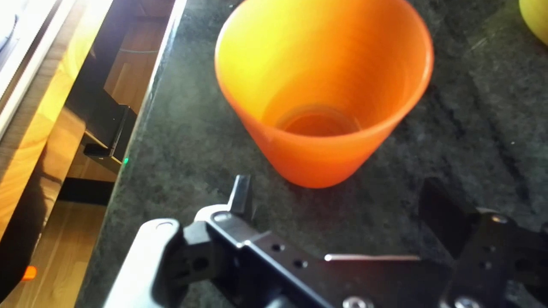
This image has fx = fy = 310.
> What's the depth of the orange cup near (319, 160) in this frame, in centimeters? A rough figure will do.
11 centimeters
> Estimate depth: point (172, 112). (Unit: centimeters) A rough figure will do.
21 centimeters
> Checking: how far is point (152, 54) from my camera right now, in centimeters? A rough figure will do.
138 centimeters
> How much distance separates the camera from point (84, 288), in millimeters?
169 millimeters
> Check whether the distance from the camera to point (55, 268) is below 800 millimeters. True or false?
False
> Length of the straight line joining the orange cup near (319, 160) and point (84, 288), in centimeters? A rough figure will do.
15 centimeters
